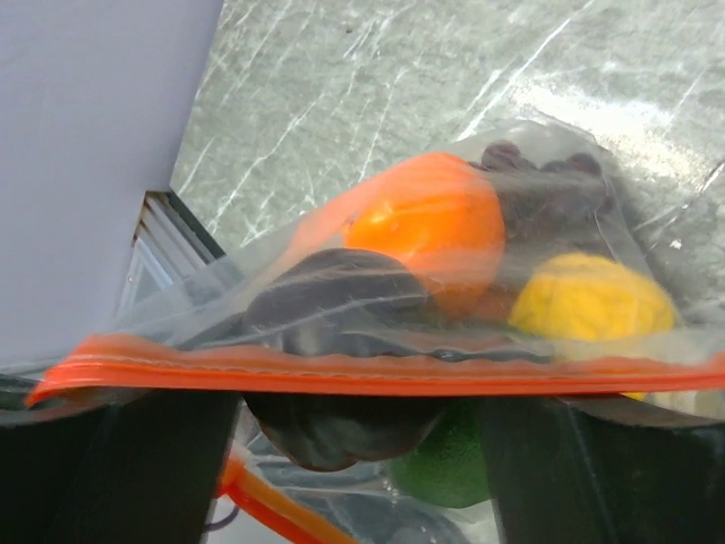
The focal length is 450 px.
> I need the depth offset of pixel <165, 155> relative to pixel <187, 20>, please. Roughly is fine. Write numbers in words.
eight centimetres
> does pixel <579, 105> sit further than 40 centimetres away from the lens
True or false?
false
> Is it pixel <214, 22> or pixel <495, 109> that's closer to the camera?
pixel <495, 109>
